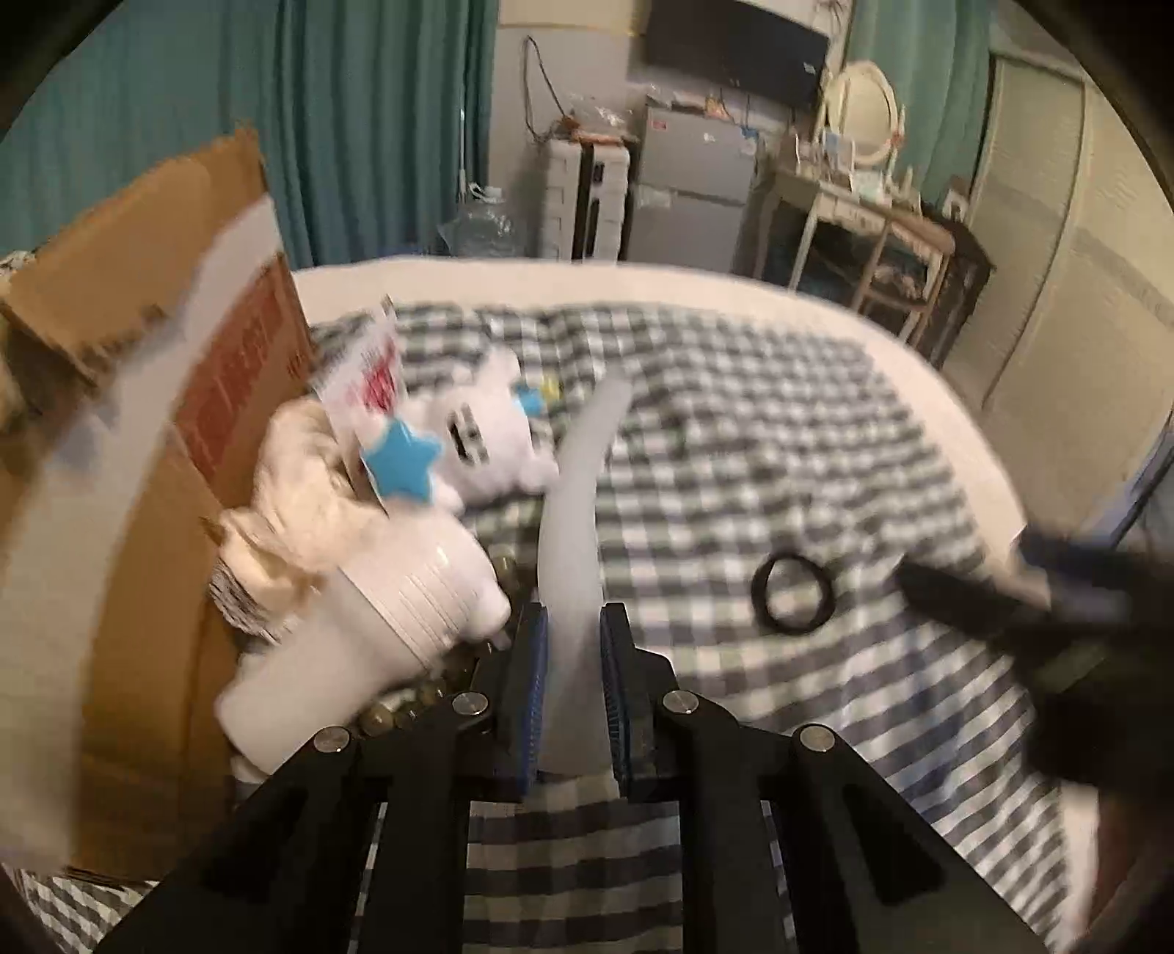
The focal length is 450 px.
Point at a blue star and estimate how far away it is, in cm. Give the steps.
Position in the image: (400, 459)
Edge pixels: (394, 499), (406, 424)
Span in pixels = sqrt((406 - 394)**2 + (499 - 424)**2) = 76 px
Real span ~ 2.5 cm
Depth = focal length * real span / span in pixels = 450 * 2.5 / 76 = 14.8 cm
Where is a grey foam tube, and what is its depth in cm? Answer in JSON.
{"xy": [580, 485], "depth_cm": 17.8}
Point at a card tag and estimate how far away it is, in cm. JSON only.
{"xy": [367, 375], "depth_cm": 15.3}
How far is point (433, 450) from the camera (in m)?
0.144
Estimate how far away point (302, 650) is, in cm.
10.6
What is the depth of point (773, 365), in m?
0.259
